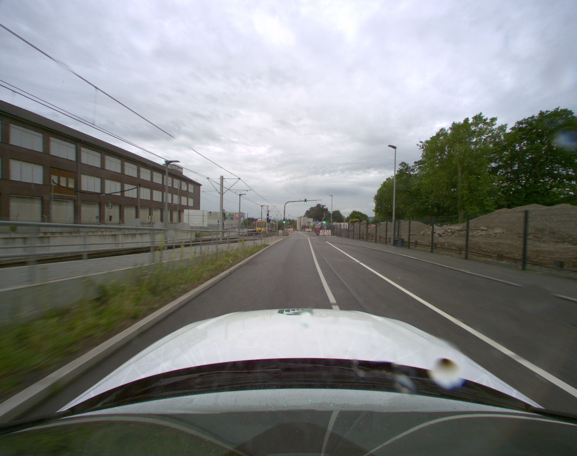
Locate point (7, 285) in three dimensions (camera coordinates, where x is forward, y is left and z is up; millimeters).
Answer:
(3031, 4007, -812)

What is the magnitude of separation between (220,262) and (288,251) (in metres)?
6.43

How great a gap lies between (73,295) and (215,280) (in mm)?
2864

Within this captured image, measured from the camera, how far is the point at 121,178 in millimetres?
42561

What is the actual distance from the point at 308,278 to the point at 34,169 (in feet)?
142

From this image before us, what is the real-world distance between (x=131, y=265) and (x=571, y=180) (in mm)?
66385

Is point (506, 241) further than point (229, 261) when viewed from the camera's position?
Yes

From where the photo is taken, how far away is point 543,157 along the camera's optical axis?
148ft

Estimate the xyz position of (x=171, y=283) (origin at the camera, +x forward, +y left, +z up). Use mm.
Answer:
(5067, 2831, -1322)

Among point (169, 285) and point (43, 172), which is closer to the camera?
point (169, 285)

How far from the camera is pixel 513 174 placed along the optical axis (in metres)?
39.2

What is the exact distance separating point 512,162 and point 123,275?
6022 cm

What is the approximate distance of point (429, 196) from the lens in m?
49.6

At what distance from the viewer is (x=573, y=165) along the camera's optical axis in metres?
33.4

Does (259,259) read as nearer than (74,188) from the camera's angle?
Yes

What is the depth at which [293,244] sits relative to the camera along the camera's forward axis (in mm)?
18987

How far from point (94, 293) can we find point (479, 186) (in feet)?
161

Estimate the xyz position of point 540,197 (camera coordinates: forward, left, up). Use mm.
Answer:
(36125, -41490, 4844)

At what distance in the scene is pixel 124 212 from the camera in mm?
43942

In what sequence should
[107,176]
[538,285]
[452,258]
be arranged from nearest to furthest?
[538,285] → [452,258] → [107,176]

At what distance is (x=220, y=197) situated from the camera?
24346mm

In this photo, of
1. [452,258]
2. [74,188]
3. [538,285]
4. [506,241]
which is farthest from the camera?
[74,188]

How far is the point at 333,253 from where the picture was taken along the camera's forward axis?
476 inches
